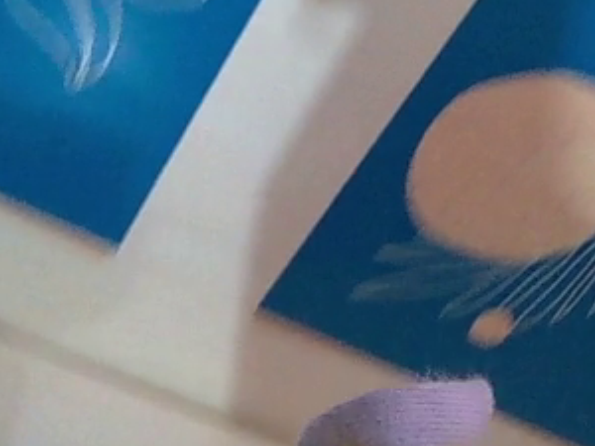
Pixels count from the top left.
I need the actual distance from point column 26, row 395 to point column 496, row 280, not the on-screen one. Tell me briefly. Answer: I get 39.4 cm.
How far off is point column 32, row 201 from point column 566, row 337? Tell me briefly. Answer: Approximately 46.1 cm.
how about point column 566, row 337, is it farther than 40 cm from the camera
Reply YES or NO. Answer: YES
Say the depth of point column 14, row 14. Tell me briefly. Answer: The camera is 53.6 cm from point column 14, row 14.
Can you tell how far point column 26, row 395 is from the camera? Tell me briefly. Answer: Close to 66.0 cm.
